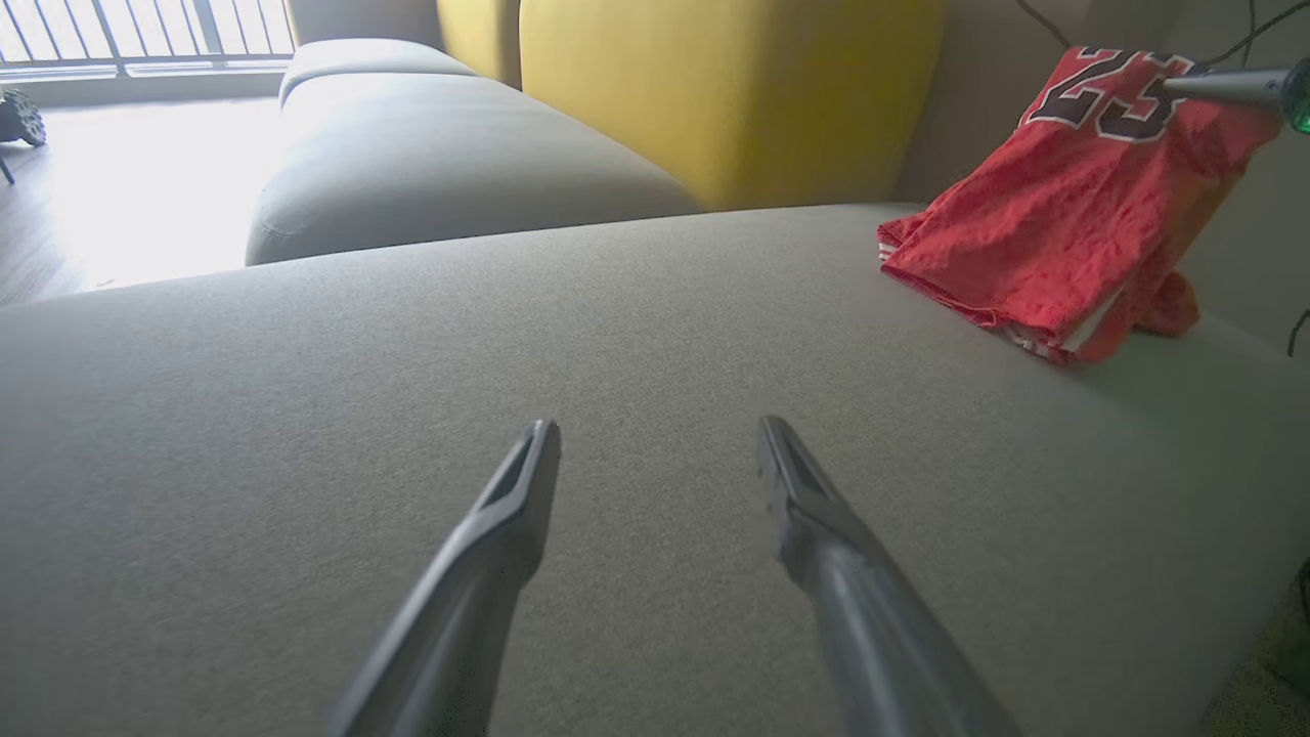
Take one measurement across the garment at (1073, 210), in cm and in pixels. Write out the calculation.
True size ≈ 20.7 cm
Endpoints: (1007, 328), (1161, 55)
Size in the image = √((1161 − 1007)² + (328 − 55)²) = 313 px
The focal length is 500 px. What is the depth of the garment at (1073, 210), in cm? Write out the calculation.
Depth = focal length × true size ÷ size in the image = 500 × 20.7 ÷ 313 = 33.1 cm
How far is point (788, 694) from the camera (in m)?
0.163
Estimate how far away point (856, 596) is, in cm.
6.7
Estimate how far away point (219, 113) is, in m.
2.407
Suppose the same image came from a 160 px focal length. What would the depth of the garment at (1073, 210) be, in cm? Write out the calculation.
Depth = focal length × true size ÷ size in the image = 160 × 20.7 ÷ 313 = 10.6 cm
